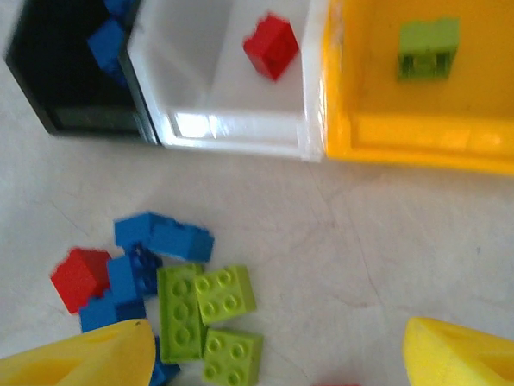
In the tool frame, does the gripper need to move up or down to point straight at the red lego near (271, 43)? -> You'd move up.
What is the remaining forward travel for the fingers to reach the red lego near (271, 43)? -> Roughly 7.4 in.
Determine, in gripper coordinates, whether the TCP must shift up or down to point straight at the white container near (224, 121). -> Shift up.
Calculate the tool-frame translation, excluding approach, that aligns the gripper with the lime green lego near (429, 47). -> Move 3.5 in right and 2.8 in up.
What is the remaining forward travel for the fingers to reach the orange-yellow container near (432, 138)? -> Roughly 4.4 in.
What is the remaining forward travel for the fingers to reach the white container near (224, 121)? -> Roughly 6.2 in.
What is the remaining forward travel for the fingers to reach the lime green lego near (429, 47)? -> Roughly 5.7 in.
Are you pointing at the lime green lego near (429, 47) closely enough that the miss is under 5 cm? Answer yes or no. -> no
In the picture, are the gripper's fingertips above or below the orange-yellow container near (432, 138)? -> In the picture, the gripper's fingertips are below the orange-yellow container near (432, 138).
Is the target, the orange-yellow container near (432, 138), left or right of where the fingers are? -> Right, that's it.
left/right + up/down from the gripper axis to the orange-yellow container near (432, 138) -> Move 3.3 in right and 1.0 in up.
